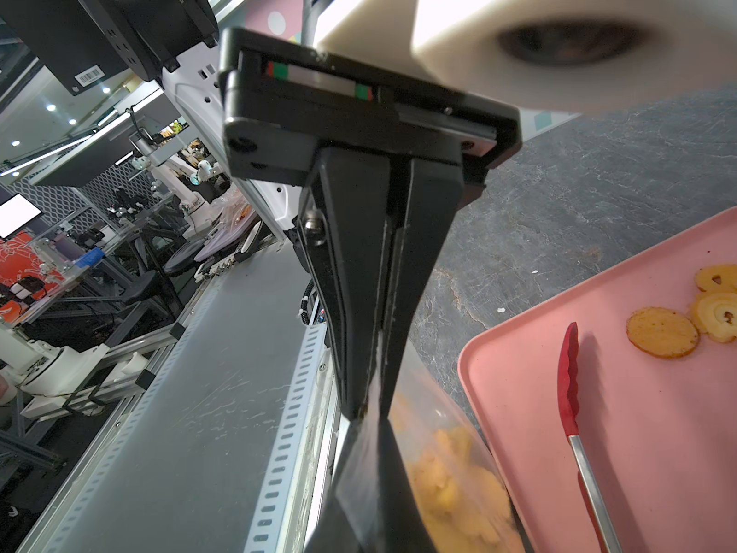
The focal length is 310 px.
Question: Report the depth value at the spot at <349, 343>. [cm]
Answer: 9.9 cm.

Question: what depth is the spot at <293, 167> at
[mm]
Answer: 96 mm.

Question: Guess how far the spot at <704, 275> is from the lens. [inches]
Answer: 9.8 in.

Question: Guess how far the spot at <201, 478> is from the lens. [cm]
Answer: 38.4 cm.

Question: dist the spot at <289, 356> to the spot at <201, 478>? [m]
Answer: 0.166 m.

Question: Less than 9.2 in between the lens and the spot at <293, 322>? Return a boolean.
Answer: False

